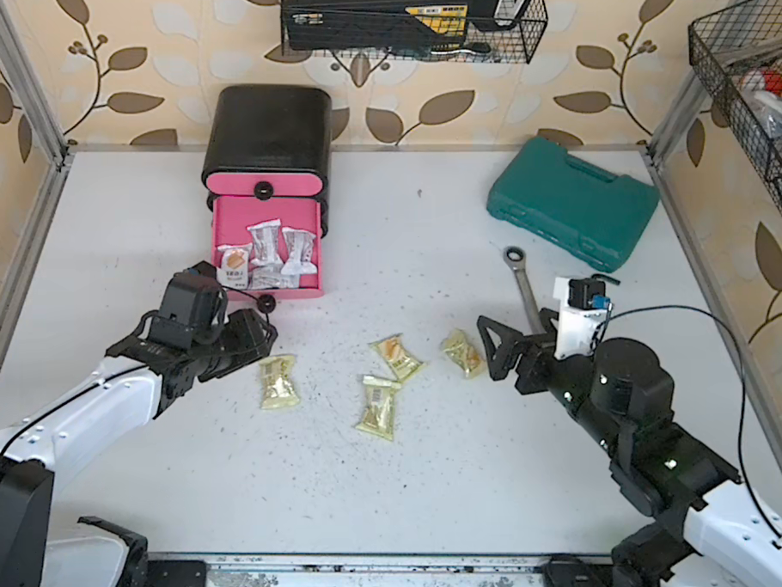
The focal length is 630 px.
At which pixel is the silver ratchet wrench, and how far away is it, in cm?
(514, 256), 106.6 cm
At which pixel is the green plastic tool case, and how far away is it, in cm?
(598, 212), 109.2 cm
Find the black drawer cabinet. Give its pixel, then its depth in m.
(277, 140), 1.013 m
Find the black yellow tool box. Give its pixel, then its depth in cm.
(407, 16), 84.1 cm
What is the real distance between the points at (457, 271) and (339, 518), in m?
0.429
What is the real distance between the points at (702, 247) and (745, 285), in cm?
12.9
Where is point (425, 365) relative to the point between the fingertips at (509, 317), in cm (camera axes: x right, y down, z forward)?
-8.5, 9.3, 12.8
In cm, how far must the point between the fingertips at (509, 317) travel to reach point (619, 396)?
21.2
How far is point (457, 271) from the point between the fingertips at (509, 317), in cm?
24.6
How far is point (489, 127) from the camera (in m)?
1.229
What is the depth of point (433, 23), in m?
0.848
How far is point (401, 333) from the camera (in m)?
0.975
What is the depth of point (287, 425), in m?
0.892
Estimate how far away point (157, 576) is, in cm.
76.1
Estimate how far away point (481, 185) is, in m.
1.160
